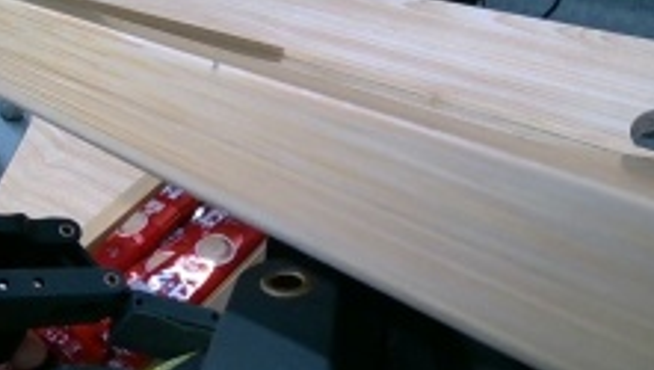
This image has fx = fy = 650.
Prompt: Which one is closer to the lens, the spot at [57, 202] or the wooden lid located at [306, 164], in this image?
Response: The wooden lid located at [306, 164]

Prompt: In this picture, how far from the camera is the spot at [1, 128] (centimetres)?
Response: 14.4 cm

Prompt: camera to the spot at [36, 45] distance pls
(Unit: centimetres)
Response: 8.1 cm

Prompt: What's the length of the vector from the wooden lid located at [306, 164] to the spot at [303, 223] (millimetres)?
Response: 6 mm

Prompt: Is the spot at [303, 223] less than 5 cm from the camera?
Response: No

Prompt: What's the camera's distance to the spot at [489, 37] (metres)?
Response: 0.455 m

